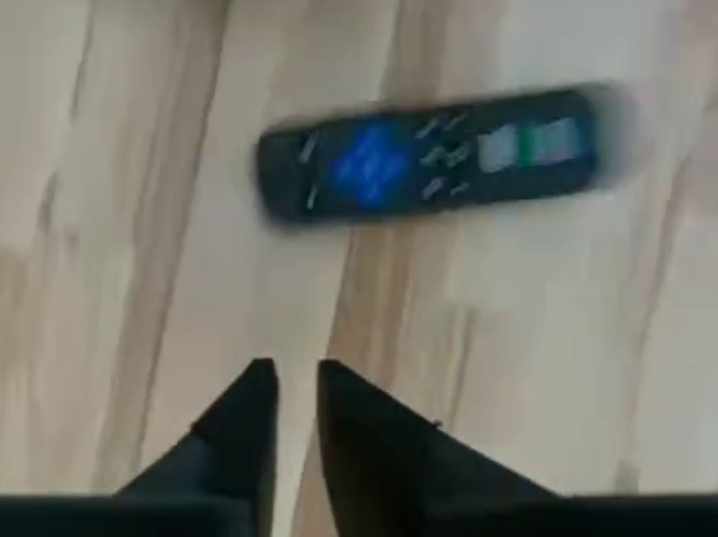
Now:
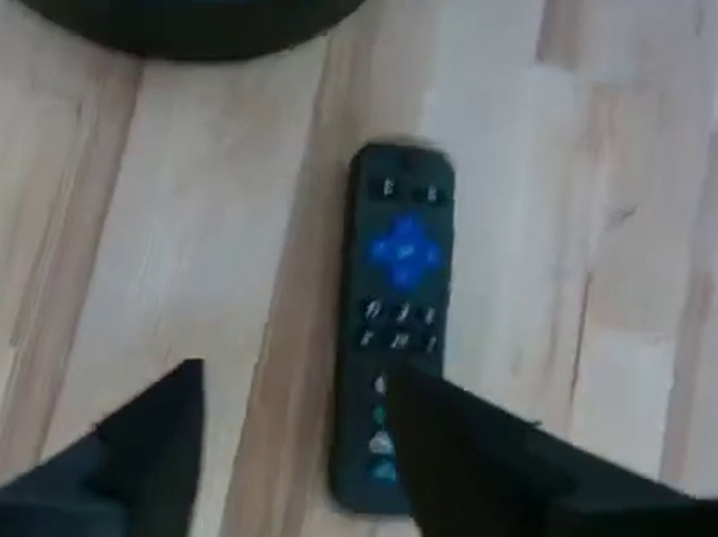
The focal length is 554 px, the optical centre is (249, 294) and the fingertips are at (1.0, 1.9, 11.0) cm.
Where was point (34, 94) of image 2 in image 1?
[136, 20]
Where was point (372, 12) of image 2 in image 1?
out of view
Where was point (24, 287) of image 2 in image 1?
[139, 191]
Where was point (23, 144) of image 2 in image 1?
[129, 66]
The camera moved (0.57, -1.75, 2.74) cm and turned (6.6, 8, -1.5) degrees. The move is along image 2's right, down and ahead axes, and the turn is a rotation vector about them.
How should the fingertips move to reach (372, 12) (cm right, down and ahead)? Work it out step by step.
Match in image 1: out of view, so can't triangulate
Depth by eye ≈ 26.6 cm
Right of the camera ≈ 6.0 cm
Down from the camera ≈ -13.7 cm
Offset = (right, down, depth) − fingertips = (6.0, -13.7, 26.6) − (1.0, 1.9, 11.0) = (5.0, -15.6, 15.6) cm
Between the fingers? no
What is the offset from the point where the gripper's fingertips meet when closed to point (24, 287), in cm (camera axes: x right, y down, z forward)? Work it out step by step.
Match in image 1: (139, 191)
Lens distortion: small
Corrected for the turn = (139, 191) rotated by (-6.6, -8, 1.5) degrees = (60, 249)
Disparity in y = 249 − 287 = -38 px
Pixels from centre = 249 − 294 = -45 px
Depth = (focal length × move down − pixels from centre × move ahead) ÷ disparity = (554 × (-1.75) − (-45) × 2.74) ÷ (-38) = (-969.5 − (-123.3)) ÷ (-38) = -846.2 ÷ (-38) = 22.3 cm
Right of the camera = (x − centre x) × depth ÷ focal length = (24 − 249) × 22.3 ÷ 554 = -9.1 cm
Down from the camera = (y − centre y) × depth ÷ focal length = (287 − 294) × 22.3 ÷ 554 = -0.3 cm
Offset = (right, down, depth) − fingertips = (-9.1, -0.3, 22.3) − (1.0, 1.9, 11.0) = (-10.1, -2.2, 11.3) cm
Between the fingers? no
